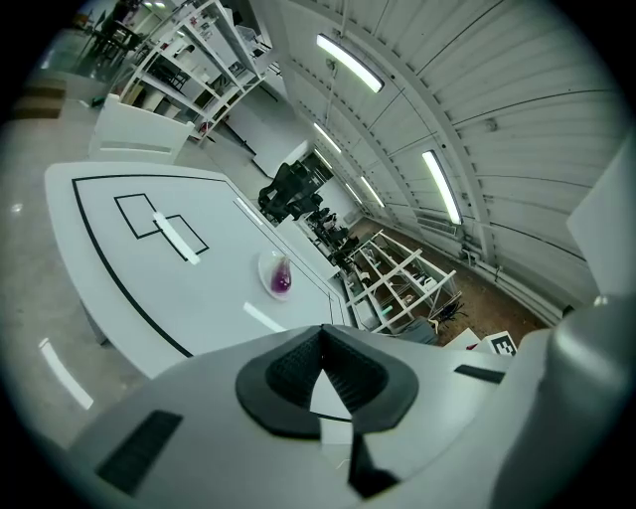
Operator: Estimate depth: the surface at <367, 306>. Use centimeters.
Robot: 282.9 centimeters
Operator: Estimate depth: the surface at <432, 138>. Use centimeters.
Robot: 151.8 centimeters
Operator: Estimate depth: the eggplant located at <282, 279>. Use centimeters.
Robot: 32.1 centimeters
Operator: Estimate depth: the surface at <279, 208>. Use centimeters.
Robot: 211.2 centimeters
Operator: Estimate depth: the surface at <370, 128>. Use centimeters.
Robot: 257.2 centimeters
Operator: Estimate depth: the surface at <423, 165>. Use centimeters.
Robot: 213.5 centimeters
